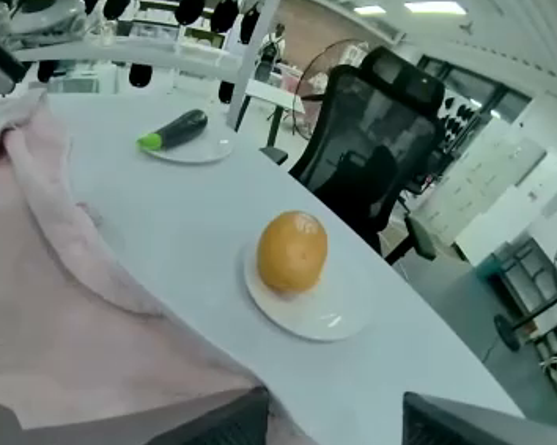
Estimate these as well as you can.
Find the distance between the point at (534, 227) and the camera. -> about 1.710 m
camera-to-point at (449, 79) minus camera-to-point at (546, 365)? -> about 2.541 m
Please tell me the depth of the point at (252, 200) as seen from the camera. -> about 0.343 m
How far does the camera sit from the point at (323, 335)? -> about 0.203 m
